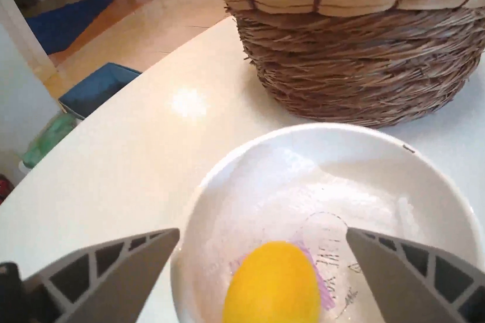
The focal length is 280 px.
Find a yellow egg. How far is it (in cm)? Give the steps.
Pixel: (268, 306)
Opposite edges: (224, 298), (320, 315)
Size in the image = sqrt((320 - 224)**2 + (315 - 298)**2) = 97 px
True size ~ 4.0 cm
Distance = focal length * true size / size in the image = 280 * 4.0 / 97 = 11.5 cm
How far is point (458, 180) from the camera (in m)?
0.186
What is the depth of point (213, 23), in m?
2.249
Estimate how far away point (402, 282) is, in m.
0.078
